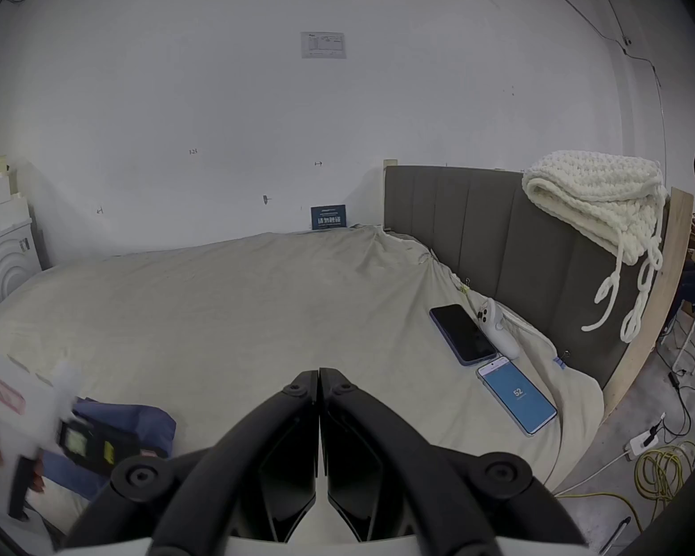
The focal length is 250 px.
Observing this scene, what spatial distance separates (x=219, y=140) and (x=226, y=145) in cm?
4.1

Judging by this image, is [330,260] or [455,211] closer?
[455,211]

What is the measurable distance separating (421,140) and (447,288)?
0.986m

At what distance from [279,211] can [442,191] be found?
79.3 cm

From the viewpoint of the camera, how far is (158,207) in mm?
1002

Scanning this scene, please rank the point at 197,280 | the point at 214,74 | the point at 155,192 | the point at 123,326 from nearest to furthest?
the point at 123,326
the point at 197,280
the point at 214,74
the point at 155,192

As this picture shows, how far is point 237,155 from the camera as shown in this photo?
1.021 m

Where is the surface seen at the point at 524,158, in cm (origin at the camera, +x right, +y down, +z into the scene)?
(127.3, -81.1, 138.2)

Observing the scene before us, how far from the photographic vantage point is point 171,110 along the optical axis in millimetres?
829

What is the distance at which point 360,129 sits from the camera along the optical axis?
3.645 feet

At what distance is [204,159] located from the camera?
981 mm

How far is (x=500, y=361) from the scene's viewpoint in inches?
15.02

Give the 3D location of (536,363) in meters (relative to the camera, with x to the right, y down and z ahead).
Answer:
(0.331, 0.151, 0.348)

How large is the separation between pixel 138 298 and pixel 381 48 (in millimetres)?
1533

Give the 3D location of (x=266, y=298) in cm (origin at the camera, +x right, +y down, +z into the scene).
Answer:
(-20.0, 5.3, 60.2)

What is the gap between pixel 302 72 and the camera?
925mm

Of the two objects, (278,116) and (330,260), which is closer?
(330,260)

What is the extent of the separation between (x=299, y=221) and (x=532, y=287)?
1.055m

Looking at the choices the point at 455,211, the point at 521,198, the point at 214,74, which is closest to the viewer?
the point at 521,198

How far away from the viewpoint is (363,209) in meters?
1.282

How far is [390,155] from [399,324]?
39.88 inches

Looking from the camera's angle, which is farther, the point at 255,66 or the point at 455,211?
the point at 255,66

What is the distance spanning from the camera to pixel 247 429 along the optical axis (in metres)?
0.062
